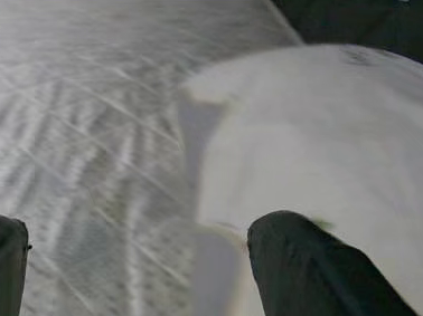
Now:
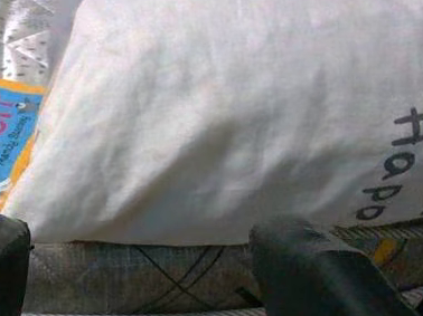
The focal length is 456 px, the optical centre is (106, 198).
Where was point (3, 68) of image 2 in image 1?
[131, 279]
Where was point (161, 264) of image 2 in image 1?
out of view
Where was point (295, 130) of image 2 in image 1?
out of view
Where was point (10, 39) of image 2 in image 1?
[135, 238]
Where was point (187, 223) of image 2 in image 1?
out of view
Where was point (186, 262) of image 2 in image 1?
out of view
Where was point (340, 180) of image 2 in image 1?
out of view
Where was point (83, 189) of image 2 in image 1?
out of view
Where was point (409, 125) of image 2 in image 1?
out of view
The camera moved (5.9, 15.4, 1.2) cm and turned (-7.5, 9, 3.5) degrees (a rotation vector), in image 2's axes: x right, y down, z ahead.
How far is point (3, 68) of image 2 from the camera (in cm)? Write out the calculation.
Same point in image 1: (131, 279)
Lens distortion: small
Without the rotation = (131, 279) rotated by (7.5, -9, -3.5) degrees = (62, 219)
Parallax in y = 219 - 68 = 151 px
Pixels from centre = 219 - 198 = 21 px
Depth = (focal length * move down - pixels from centre * move ahead) / parallax = (456 * 15.4 - 21 * 1.2) / 151 = (7022.4 - 25.2) / 151 = 6997.2 / 151 = 46.3 cm
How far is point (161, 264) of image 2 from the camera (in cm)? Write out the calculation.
Same point in image 1: out of view, so can't triangulate
Depth by eye ≈ 31.4 cm
